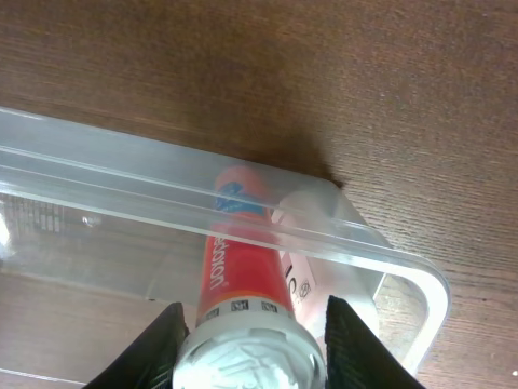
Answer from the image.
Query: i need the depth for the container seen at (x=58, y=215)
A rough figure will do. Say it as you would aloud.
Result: Two hundred nineteen millimetres.
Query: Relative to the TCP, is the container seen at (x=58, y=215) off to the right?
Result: Nope.
